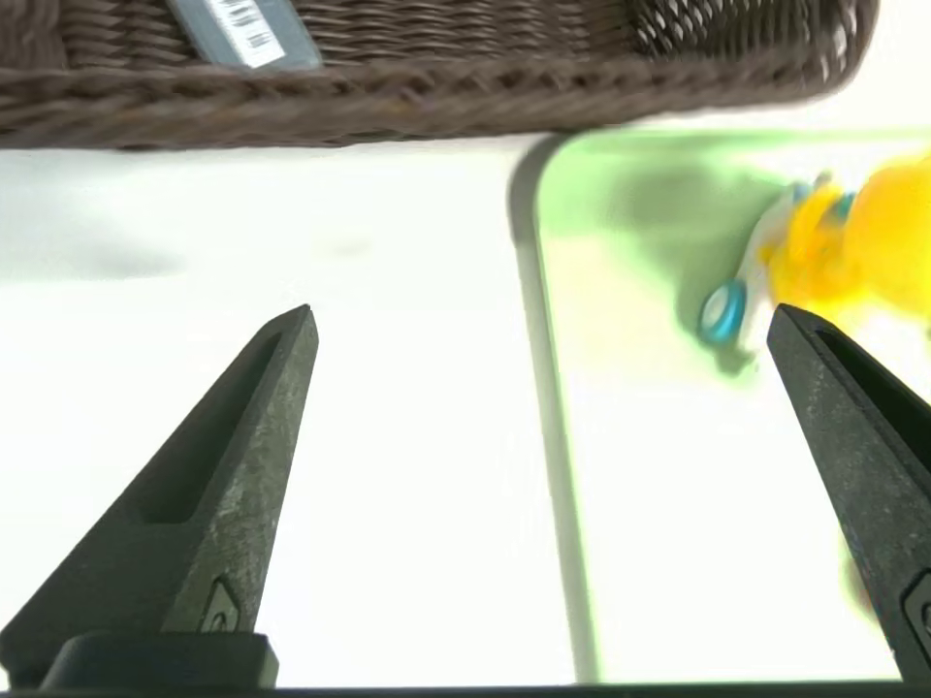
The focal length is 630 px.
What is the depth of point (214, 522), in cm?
7.4
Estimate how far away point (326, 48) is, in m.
0.250
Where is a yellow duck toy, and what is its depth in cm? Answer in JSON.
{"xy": [904, 241], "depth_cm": 18.3}
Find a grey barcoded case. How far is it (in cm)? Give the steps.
Pixel: (243, 30)
Edges: (188, 35), (309, 35)
Size in pixels = 309 - 188 = 121 px
True size ≈ 4.2 cm
Depth = focal length × true size / size in pixels = 630 × 4.2 / 121 = 21.9 cm
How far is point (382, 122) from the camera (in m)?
0.168
